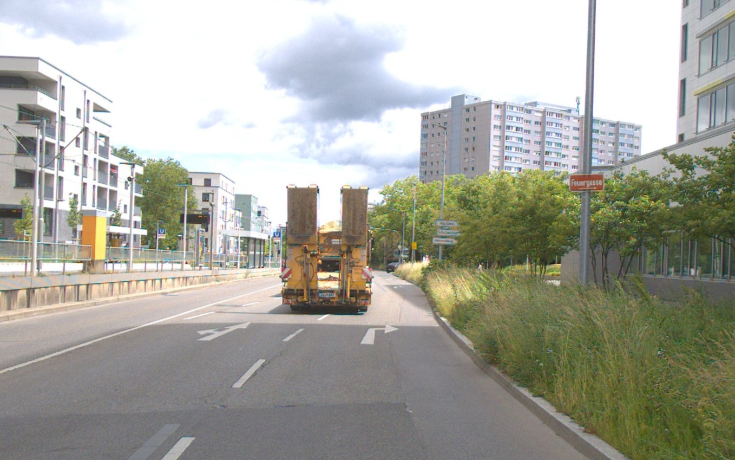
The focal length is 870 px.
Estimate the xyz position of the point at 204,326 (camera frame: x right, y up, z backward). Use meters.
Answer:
(-3.65, -2.07, -19.51)

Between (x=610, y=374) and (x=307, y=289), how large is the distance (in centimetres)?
1646

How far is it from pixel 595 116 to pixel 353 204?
39.5ft

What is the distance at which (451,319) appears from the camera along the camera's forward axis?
20.5 meters

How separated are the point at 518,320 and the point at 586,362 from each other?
3618mm

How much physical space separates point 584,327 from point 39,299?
56.9ft

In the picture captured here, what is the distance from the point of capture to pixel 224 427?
7977 millimetres

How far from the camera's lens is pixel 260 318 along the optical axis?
2279 centimetres

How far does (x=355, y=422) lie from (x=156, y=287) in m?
29.2

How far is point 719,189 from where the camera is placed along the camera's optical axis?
15.4 meters

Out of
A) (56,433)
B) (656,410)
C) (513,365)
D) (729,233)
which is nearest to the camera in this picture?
(656,410)

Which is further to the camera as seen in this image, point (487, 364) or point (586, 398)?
point (487, 364)

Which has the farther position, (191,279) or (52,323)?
(191,279)

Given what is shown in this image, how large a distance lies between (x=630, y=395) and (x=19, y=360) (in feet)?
29.3

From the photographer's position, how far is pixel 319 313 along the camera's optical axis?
25.4 m

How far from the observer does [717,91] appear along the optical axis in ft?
165

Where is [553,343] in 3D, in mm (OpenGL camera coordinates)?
(2125, -1231, -9959)

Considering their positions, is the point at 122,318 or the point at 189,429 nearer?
the point at 189,429

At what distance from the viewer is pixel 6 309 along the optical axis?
21.3 meters

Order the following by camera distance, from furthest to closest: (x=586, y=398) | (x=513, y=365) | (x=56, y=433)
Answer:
(x=513, y=365) > (x=586, y=398) > (x=56, y=433)

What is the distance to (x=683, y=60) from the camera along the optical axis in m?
55.6

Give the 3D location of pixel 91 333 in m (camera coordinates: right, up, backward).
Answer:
(-5.59, -2.00, -17.69)

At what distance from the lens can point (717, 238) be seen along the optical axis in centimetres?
1433
